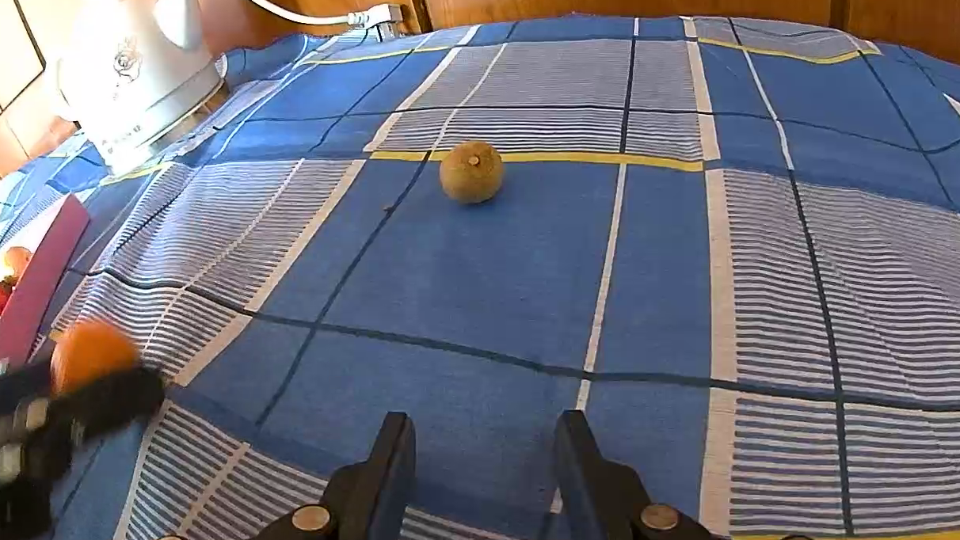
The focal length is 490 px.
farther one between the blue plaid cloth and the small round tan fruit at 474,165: small round tan fruit
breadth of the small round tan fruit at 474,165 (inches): 1
